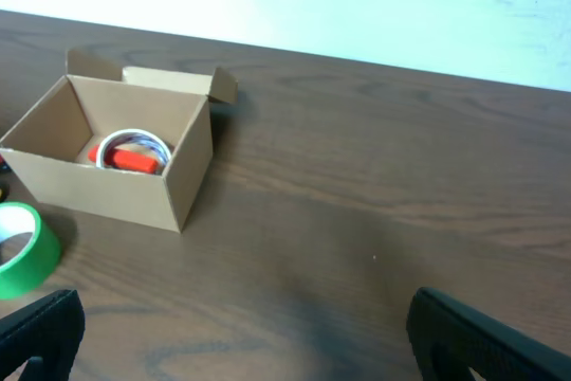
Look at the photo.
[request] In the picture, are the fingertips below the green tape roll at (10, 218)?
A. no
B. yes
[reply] B. yes
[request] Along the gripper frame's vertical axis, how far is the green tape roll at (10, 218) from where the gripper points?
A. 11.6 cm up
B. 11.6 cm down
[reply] B. 11.6 cm down
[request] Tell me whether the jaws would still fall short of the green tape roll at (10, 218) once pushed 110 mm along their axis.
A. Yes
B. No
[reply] A. Yes
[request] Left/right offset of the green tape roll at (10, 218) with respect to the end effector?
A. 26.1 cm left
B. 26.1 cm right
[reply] A. 26.1 cm left
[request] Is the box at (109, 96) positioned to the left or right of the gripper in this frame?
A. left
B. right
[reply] A. left
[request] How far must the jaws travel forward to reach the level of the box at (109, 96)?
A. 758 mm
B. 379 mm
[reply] B. 379 mm
